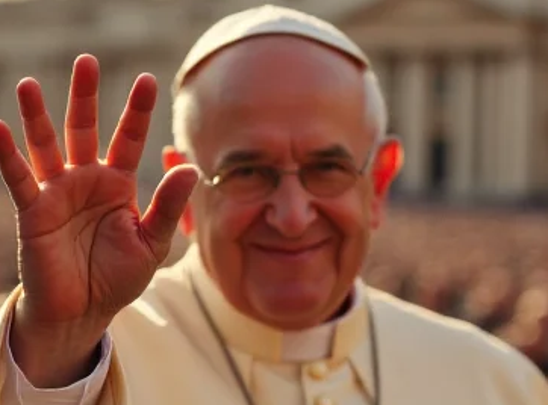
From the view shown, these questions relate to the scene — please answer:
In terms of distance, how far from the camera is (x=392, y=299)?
12.9 ft

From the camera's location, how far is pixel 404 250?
82.1 feet

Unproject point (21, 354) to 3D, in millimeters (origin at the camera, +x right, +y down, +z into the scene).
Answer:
(-406, 245, 2657)

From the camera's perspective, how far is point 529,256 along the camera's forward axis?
25215 millimetres

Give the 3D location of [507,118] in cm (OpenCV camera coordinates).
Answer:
(1054, -378, 7477)

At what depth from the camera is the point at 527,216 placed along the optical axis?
162 ft

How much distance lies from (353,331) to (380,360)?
9cm

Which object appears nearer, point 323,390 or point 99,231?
point 99,231

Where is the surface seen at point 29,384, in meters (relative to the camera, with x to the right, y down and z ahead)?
(-0.39, 0.29, 2.64)

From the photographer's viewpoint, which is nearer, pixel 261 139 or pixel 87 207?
pixel 87 207

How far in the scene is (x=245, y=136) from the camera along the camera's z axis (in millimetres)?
3167

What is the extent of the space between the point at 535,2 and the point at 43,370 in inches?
3000

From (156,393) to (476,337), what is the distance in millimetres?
846

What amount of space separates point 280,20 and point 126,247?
898mm

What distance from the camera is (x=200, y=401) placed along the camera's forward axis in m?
3.21

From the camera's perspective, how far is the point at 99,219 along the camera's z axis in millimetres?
2622

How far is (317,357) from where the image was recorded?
136 inches

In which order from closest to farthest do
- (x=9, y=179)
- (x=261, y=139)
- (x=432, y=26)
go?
(x=9, y=179) < (x=261, y=139) < (x=432, y=26)

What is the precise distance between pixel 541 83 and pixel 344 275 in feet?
241

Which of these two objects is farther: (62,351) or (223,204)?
(223,204)

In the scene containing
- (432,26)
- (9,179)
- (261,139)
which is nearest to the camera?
(9,179)

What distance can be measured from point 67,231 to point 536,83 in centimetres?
7405

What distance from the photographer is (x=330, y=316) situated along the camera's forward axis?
3522 millimetres
